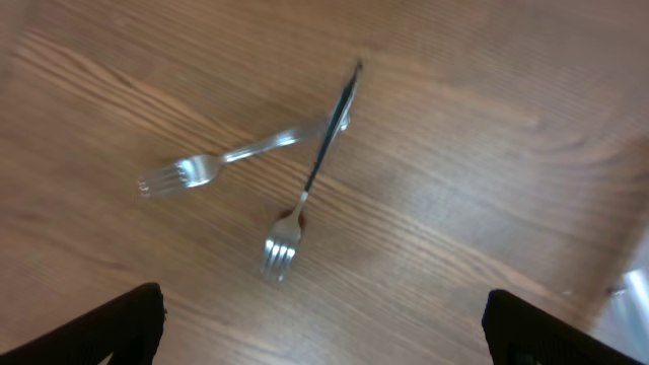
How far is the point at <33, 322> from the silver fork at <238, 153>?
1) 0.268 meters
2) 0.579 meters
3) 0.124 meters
1
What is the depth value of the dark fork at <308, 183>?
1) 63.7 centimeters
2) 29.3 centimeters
2
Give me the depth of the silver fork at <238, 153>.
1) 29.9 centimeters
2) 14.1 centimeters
1
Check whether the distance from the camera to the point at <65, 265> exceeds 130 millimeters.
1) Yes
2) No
1
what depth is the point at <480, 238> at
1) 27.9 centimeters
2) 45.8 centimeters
1
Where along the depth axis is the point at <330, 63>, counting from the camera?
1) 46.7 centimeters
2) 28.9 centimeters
2
